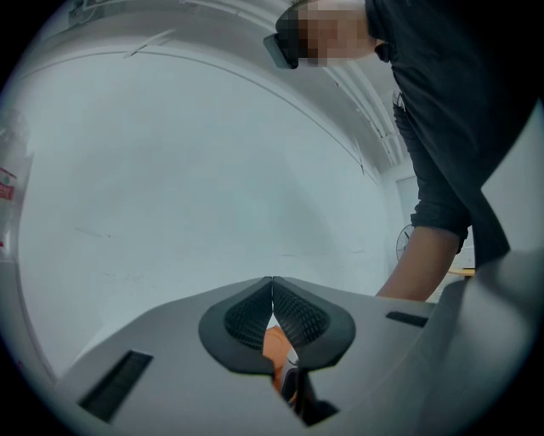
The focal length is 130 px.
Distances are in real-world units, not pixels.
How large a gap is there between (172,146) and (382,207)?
2614mm

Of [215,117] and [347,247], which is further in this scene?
[347,247]

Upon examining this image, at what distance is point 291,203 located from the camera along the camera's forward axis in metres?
0.65

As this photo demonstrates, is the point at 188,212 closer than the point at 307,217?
Yes

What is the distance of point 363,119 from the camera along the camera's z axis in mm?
1508

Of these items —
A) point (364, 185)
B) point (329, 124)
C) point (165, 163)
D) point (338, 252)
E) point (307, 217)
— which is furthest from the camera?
point (364, 185)

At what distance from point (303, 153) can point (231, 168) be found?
0.52m

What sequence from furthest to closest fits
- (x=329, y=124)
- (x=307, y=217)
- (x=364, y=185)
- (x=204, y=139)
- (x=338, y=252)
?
(x=364, y=185)
(x=329, y=124)
(x=338, y=252)
(x=307, y=217)
(x=204, y=139)

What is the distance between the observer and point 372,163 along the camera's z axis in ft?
6.25

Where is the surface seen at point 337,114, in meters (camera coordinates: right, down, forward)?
(0.871, -1.439, 1.396)

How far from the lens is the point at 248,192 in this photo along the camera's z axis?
52.1cm

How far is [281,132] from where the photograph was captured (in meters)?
0.70

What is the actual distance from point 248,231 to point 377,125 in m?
2.21

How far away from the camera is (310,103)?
1.02m

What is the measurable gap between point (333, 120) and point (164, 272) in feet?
6.44

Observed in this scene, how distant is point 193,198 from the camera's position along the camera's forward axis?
0.40 metres

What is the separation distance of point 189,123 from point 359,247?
1.43 meters

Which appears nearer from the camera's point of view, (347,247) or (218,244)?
(218,244)

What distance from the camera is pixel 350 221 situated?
3.227 feet

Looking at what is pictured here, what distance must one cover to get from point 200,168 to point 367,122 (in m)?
2.44

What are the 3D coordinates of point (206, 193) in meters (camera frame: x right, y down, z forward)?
(-0.243, -0.087, 0.427)

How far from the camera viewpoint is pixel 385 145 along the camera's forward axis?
60.94 inches

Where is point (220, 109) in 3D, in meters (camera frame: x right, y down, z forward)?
(-0.264, -0.533, 0.492)
